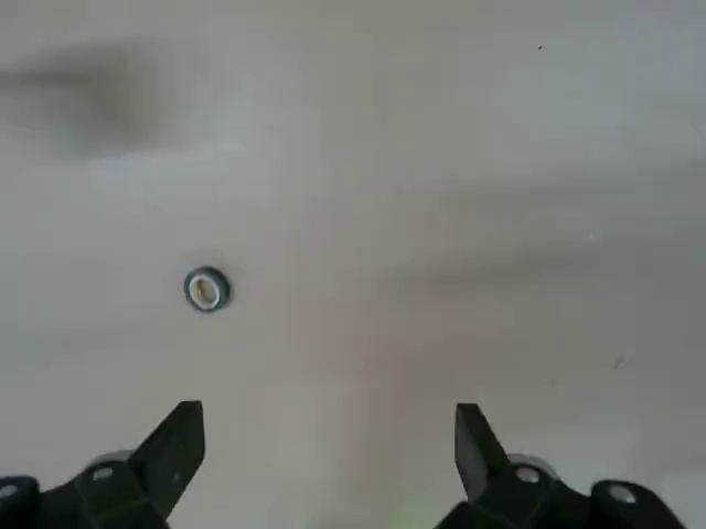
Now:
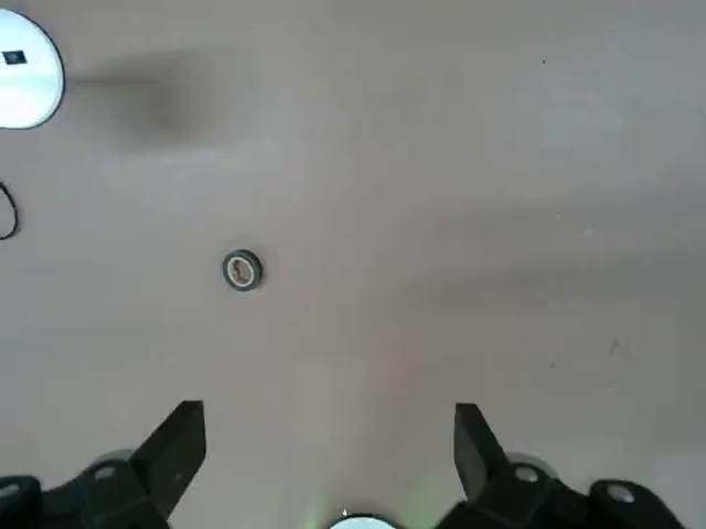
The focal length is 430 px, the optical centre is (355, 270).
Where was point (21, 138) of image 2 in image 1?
out of view
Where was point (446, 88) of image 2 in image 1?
[427, 79]
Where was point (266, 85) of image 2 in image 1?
[223, 79]
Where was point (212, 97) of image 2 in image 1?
[161, 94]
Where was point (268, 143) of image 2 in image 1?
[228, 146]
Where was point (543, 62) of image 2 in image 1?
[536, 47]
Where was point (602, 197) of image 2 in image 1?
[603, 198]
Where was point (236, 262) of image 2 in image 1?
[199, 282]
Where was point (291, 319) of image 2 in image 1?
[263, 340]
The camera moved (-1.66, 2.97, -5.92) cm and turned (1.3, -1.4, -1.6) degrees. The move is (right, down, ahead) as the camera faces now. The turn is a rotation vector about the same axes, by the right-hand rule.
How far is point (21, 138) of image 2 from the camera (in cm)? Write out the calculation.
Same point in image 1: out of view, so can't triangulate
Depth ≈ 56.0 cm
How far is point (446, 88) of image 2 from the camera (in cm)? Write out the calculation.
Same point in image 1: (427, 79)
Lens distortion: small
Corrected for the turn = (427, 79) rotated by (-1.3, 1.4, 1.6) degrees = (442, 92)
Parallax in x = 442 − 446 = -4 px, too small to triangulate
Depth ≈ 52.7 cm
